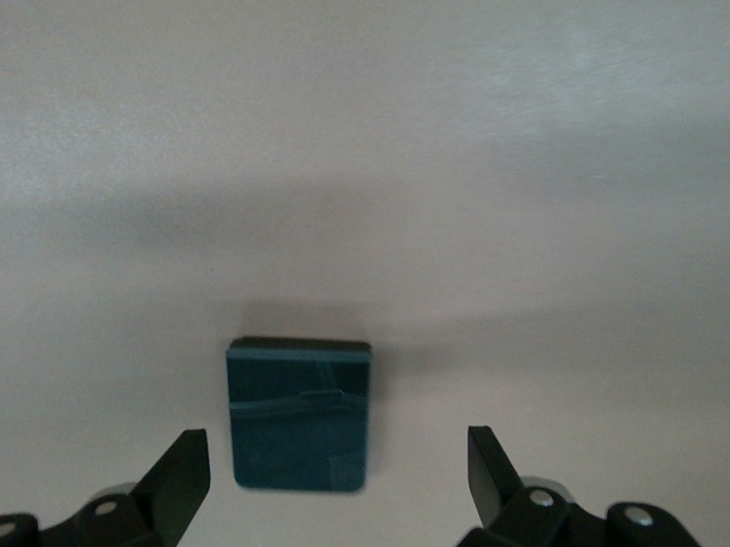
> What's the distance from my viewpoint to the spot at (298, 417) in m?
0.221
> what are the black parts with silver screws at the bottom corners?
robot gripper fingers
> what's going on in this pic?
A dark teal, glossy, squarish object with rounded corners sits on a plain pale surface, with two gripper fingers at the bottom of the frame.
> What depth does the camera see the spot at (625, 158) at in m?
0.201
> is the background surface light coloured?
yes, pale grey
